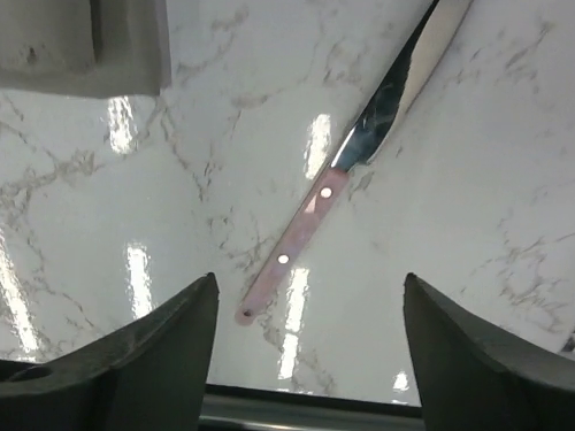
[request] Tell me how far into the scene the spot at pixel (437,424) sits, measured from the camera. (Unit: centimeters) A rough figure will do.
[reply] 11 cm
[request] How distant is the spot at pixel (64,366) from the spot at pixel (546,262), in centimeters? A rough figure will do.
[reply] 24 cm
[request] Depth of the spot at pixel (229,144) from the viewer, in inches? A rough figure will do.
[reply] 8 in
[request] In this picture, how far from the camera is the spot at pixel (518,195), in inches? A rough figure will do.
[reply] 8 in
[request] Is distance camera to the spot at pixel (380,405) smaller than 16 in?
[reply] Yes
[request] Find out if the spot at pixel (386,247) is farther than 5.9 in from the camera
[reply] Yes
